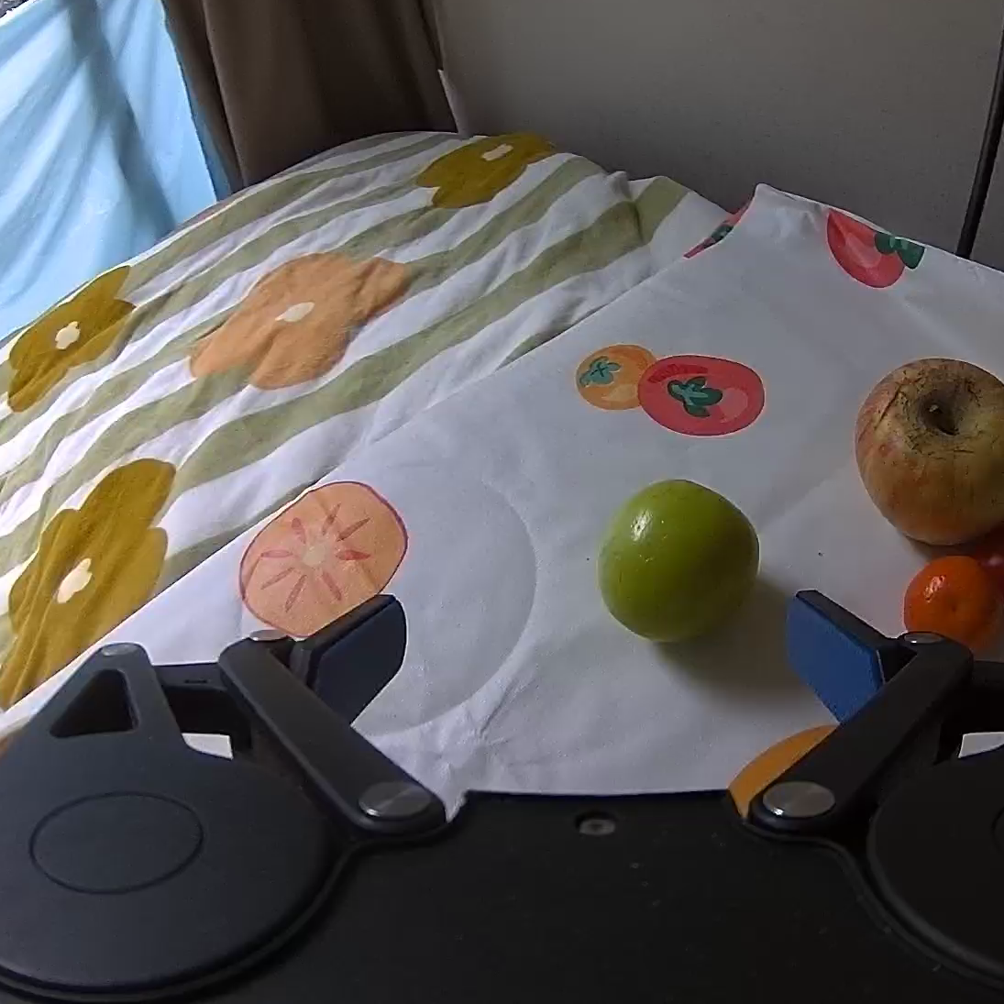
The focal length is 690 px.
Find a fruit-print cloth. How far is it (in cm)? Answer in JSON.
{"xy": [792, 306], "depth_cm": 37.5}
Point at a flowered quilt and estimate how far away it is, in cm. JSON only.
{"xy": [243, 325], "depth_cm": 76.7}
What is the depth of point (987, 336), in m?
0.32
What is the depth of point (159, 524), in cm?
53.6
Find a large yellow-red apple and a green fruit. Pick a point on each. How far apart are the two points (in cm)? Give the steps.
Large yellow-red apple: pixel (943, 450), depth ≈ 22.2 cm
Green fruit: pixel (678, 560), depth ≈ 21.7 cm
Difference in the image plane ≈ 10.3 cm
Depth difference = 22.2 − 21.7 = 0.5 cm
Distance = √(difference in the image plane² + depth difference²) = √(10.3² + 0.5²) = 10.3 cm
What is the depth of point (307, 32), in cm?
111.6
